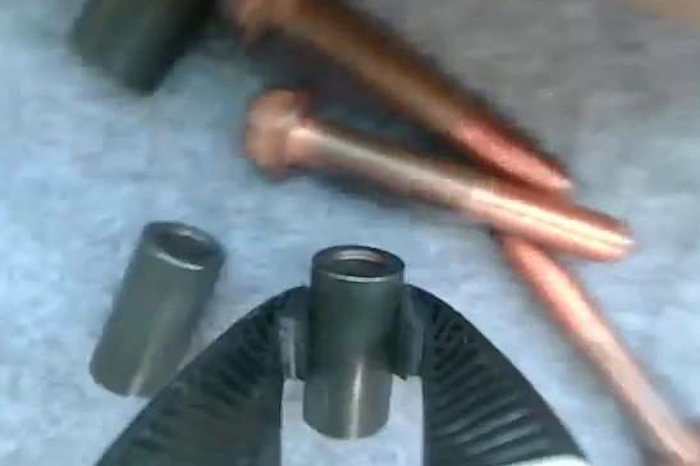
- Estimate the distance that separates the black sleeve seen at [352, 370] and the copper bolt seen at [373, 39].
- 6.3 centimeters
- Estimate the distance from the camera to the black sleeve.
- 11.2 centimeters
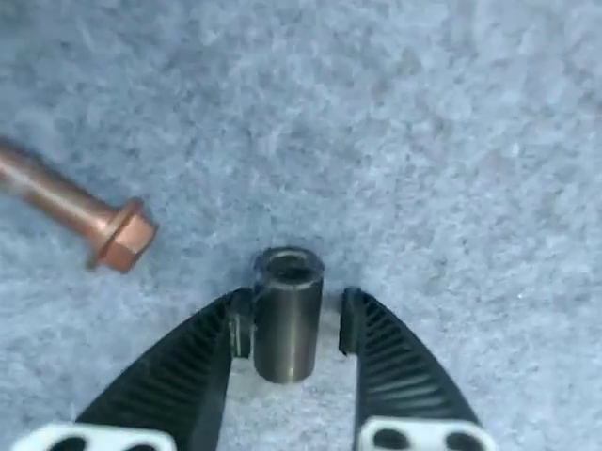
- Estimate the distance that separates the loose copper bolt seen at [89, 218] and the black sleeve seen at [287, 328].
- 5.3 centimeters
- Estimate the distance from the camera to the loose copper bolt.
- 9.9 centimeters
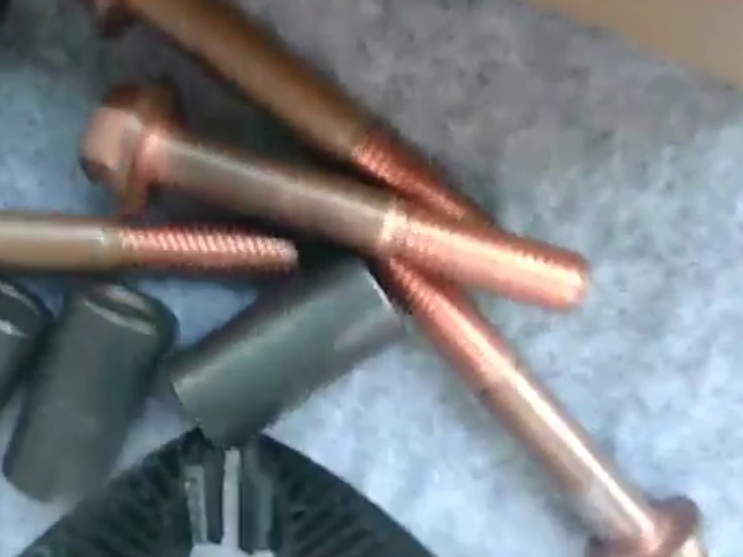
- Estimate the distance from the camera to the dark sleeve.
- 11.4 centimeters
